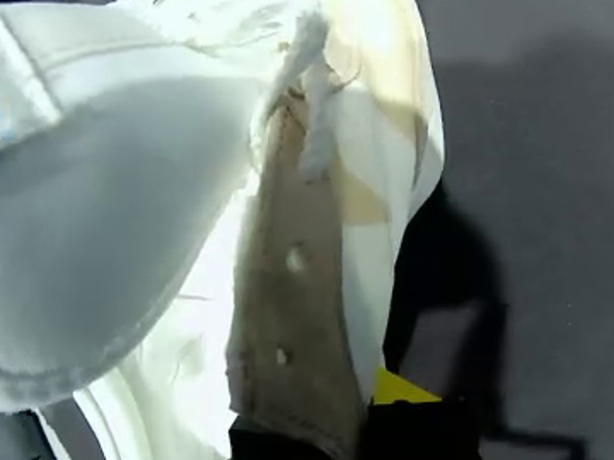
Is the camera more than 12 centimetres away from the spot at column 488, row 273? Yes or no? -> yes
Could you estimate how far the spot at column 434, row 2 is from the camera (centimeters)? Roughly is fine. -> 15 centimetres
Depth of the spot at column 582, row 338 from the viewer (centimeters)? Roughly is fine. -> 15 centimetres
How far is the spot at column 534, row 379 from me, looking through this camera (centimeters)? Roughly is fine. -> 16 centimetres
Estimate how far from the lens the spot at column 543, row 339 is. (in centimeters) Roughly is fine. -> 16 centimetres
How far off is the spot at column 514, row 309 from whoever took this picture (centimeters)? Roughly is fine. -> 16 centimetres
What's the camera depth reading for the spot at column 514, row 411 (centimeters)? Roughly is fine. -> 16 centimetres
